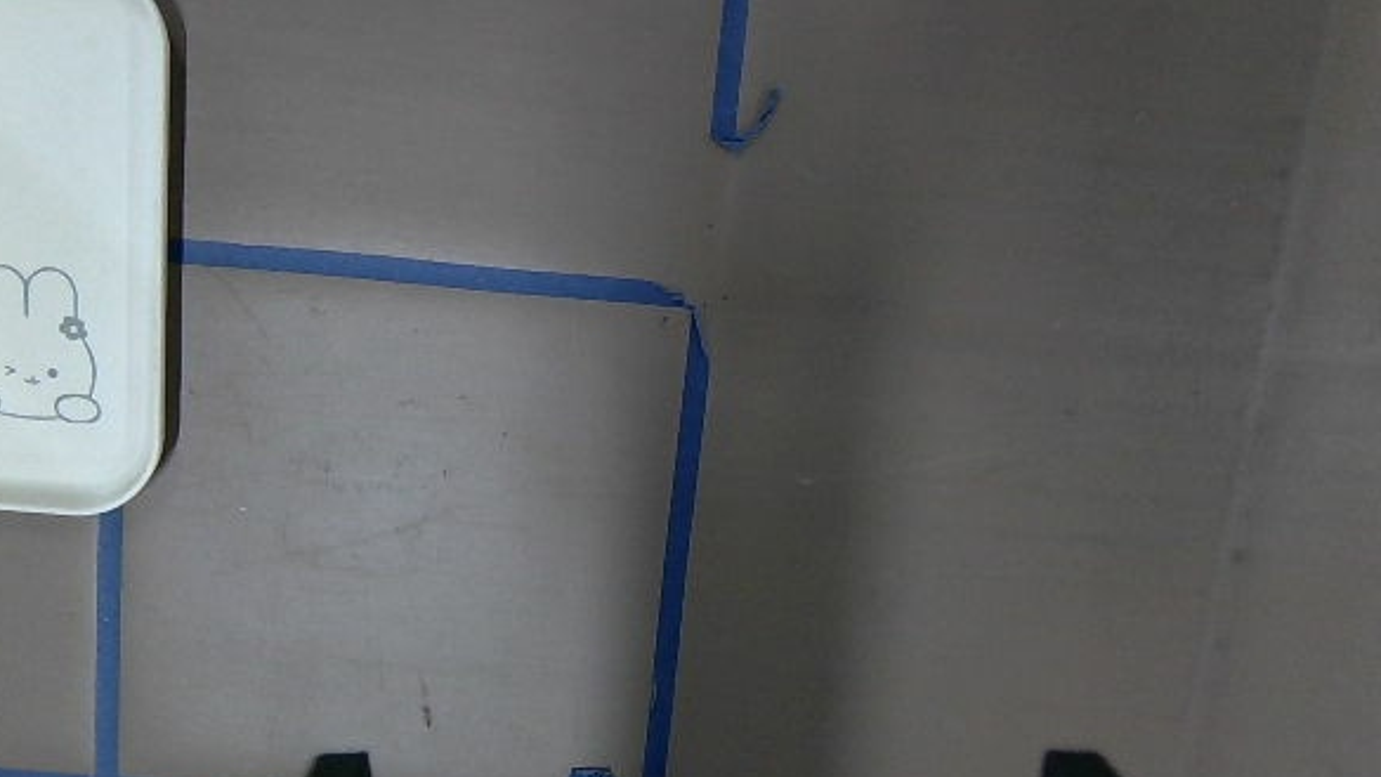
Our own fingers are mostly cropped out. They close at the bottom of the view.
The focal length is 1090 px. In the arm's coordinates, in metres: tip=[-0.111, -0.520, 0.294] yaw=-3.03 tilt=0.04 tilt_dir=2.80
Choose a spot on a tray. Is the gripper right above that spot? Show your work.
Tray: at (20, 57)
Going straight down, the gripper lands at: (641, 423)
Error right in the image ≈ -0.241 m
Error up in the image ≈ 0.152 m
Image right, in the arm's axes = (cos(yaw), sin(yaw)) = (cos(-3.03), sin(-3.03)) = (-0.994, -0.111)
Image up, in the arm's axes = (-sin(yaw), cos(yaw)) = (0.111, -0.994)
Move = error right × image right + error up × image up = -0.241 × (-0.994, -0.111) + 0.152 × (0.111, -0.994) = (0.256, -0.124) m
Target = tip + move = (-0.111, -0.520) + (0.256, -0.124) = (0.145, -0.644) m
Distance to move = √(0.256² + (-0.124)²) = 0.284 m
Lined up (within 0.02 m)? 0.284 ≥ 0.02, so no
